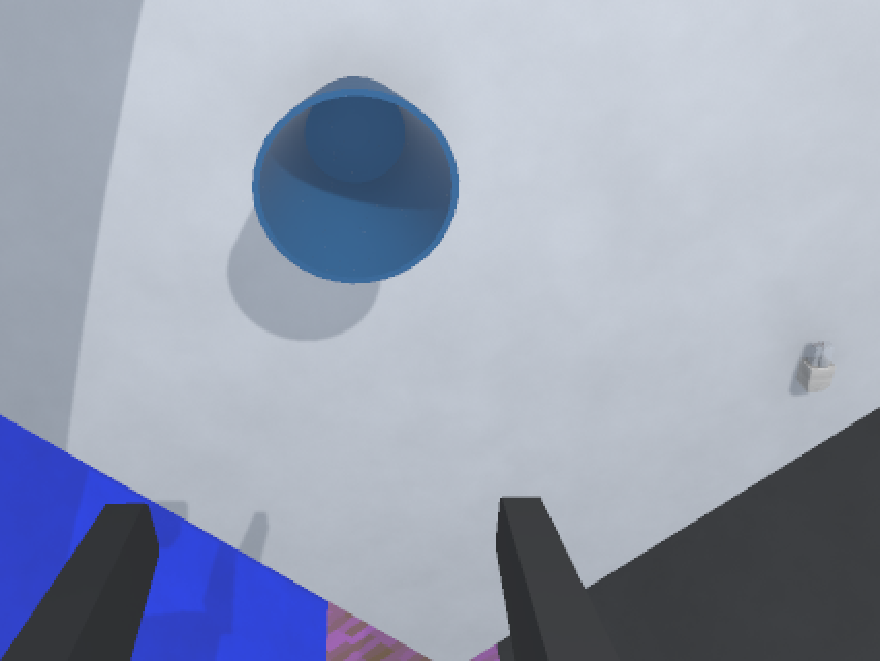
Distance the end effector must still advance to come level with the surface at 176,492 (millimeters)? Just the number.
262
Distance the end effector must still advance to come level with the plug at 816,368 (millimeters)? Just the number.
261
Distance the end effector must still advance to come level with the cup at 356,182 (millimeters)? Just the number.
264
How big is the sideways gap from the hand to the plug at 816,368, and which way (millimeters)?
307 to the right
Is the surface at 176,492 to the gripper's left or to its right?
left
